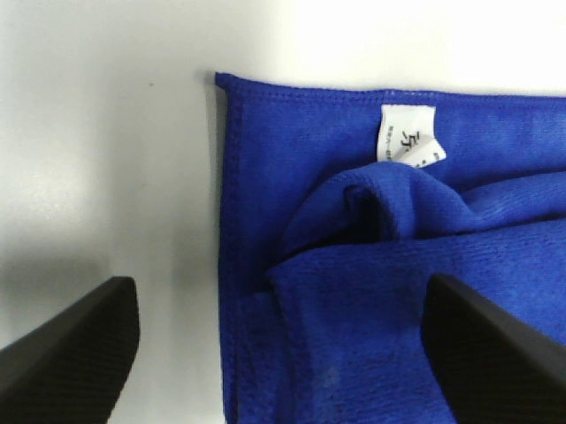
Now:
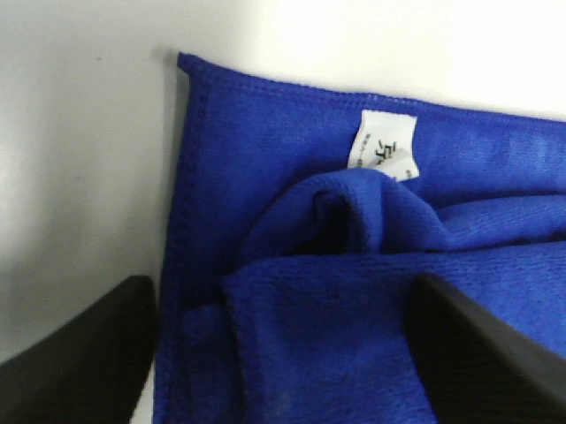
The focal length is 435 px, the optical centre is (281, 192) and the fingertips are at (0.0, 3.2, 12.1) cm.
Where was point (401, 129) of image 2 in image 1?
[422, 119]
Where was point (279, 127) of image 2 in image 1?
[307, 127]
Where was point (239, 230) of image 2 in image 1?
[279, 218]
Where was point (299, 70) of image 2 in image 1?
[319, 76]
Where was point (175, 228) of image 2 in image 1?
[226, 221]
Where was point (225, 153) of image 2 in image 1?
[262, 154]
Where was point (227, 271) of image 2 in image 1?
[273, 259]
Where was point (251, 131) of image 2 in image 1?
[283, 133]
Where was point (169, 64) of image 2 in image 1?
[208, 83]
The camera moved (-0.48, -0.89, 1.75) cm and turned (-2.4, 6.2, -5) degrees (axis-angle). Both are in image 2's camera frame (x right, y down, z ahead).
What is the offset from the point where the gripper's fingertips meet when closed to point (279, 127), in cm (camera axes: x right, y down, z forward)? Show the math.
Match in image 1: (307, 127)
Lens distortion: small
Corrected for the turn = (307, 127) rotated by (2.4, -6.2, 5) degrees = (266, 109)
Parallax in y = 109 - 127 = -18 px
Pixels from centre = 109 - 192 = -83 px
Depth = (focal length * move down - pixels from centre * move ahead) / parallax = (435 * (-0.89) - (-83) * 1.75) / (-18) = (-387.15 - (-145.25)) / (-18) = -241.9 / (-18) = 13.4 cm
Right of the camera = (x - centre x) * depth / focal length = (279 - 281) * 13.4 / 435 = -0.1 cm
Down from the camera = (y - centre y) * depth / focal length = (127 - 192) * 13.4 / 435 = -2.0 cm
Offset = (right, down, depth) - fingertips = (-0.1, -2.0, 13.4) - (0.0, 3.2, 12.1) = (-0.1, -5.2, 1.3) cm
Is that point where the fingertips would close? no
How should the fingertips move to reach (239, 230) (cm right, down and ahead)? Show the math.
Match in image 1: (279, 218)
Lens distortion: small
Corrected for the turn = (279, 218) rotated by (2.4, -6.2, 5) degrees = (230, 198)
Parallax in y = 198 - 230 = -32 px
Pixels from centre = 198 - 192 = 6 px
Depth = (focal length * move down - pixels from centre * move ahead) / parallax = (435 * (-0.89) - 6 * 1.75) / (-32) = (-387.15 - 10.5) / (-32) = -397.65 / (-32) = 12.4 cm
Right of the camera = (x - centre x) * depth / focal length = (239 - 281) * 12.4 / 435 = -1.2 cm
Down from the camera = (y - centre y) * depth / focal length = (230 - 192) * 12.4 / 435 = 1.1 cm
Offset = (right, down, depth) - fingertips = (-1.2, 1.1, 12.4) - (0.0, 3.2, 12.1) = (-1.2, -2.1, 0.3) cm
Is that point where the fingertips would close? no
